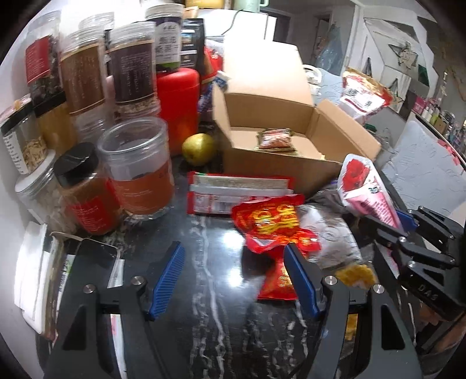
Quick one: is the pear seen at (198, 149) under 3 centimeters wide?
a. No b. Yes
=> a
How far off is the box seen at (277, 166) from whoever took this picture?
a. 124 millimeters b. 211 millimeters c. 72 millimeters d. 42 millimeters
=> b
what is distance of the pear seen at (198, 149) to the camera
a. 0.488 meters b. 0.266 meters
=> b
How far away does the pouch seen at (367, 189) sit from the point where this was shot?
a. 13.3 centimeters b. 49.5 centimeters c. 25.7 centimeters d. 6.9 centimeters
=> a
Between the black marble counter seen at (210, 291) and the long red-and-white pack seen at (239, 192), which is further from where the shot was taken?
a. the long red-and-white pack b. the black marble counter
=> a
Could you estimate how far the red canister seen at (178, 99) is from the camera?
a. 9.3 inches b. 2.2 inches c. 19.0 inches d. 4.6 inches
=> a
